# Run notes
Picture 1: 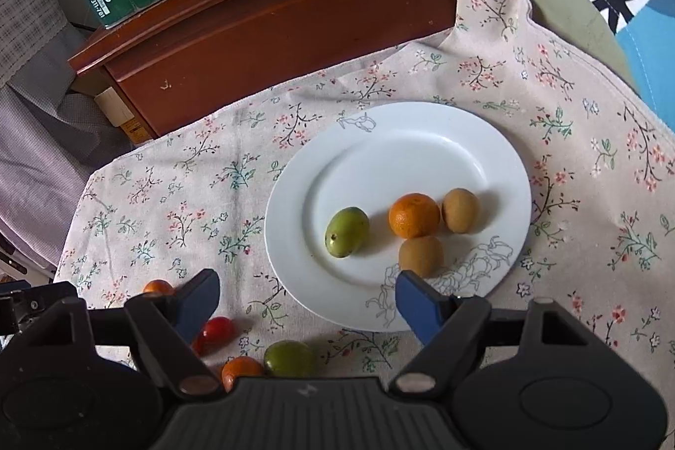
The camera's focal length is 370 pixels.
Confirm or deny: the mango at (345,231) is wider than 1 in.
Yes.
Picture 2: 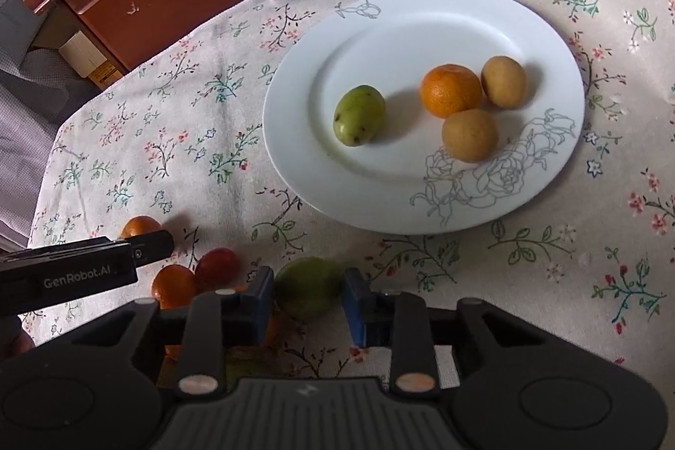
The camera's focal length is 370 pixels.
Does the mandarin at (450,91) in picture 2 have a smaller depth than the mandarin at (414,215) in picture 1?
Yes.
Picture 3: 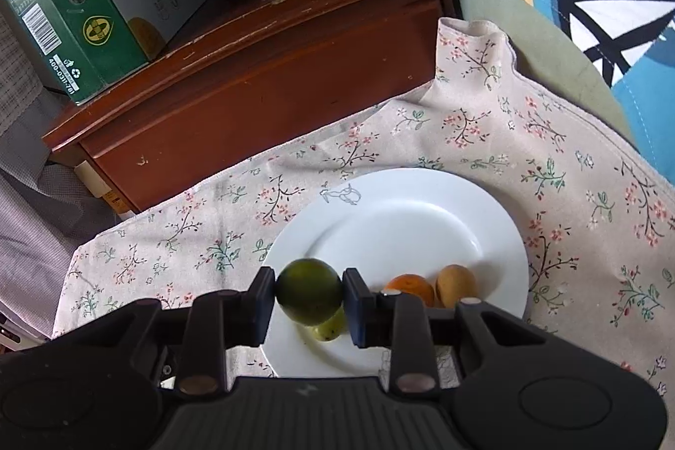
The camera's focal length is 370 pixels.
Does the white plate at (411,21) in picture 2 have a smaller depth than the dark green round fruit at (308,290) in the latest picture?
No.
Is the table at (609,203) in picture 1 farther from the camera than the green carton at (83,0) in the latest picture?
No.
